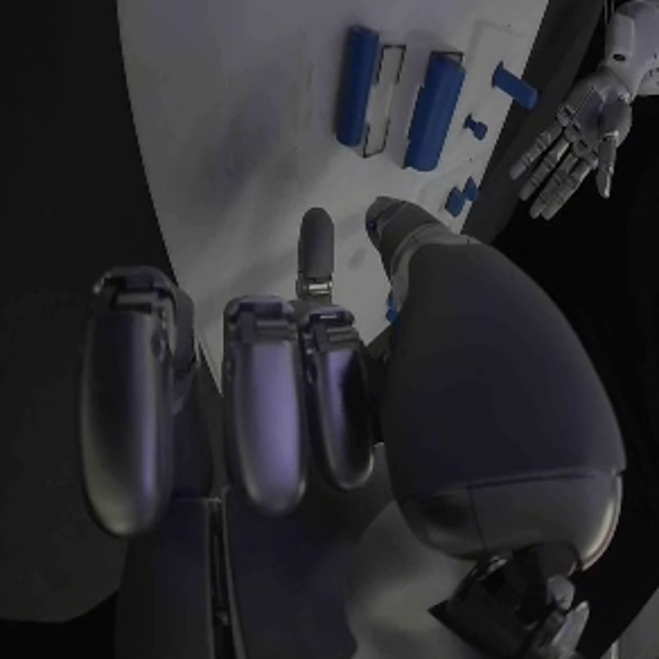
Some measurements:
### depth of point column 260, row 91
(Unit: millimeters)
103

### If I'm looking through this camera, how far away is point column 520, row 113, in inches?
11.2

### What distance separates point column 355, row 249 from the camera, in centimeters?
21.8

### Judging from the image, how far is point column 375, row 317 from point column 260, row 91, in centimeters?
23.8

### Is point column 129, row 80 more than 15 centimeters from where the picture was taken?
Nope.

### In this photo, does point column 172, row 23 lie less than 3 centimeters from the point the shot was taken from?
Nope.

